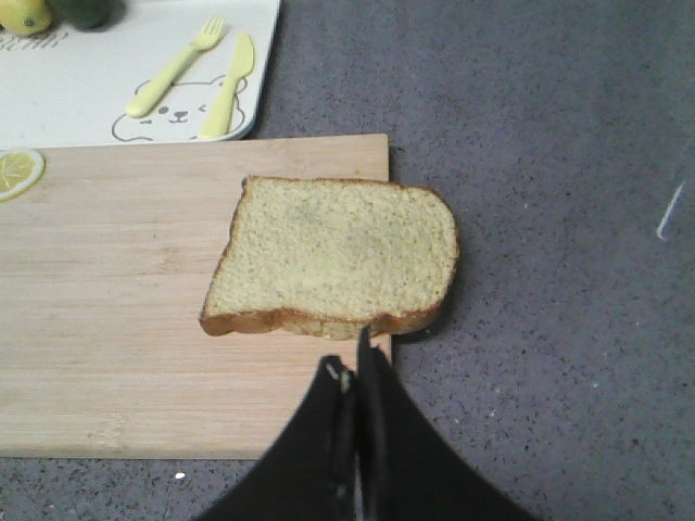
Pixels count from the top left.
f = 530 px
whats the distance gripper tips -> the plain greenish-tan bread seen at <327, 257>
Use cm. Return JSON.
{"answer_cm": 20.1}
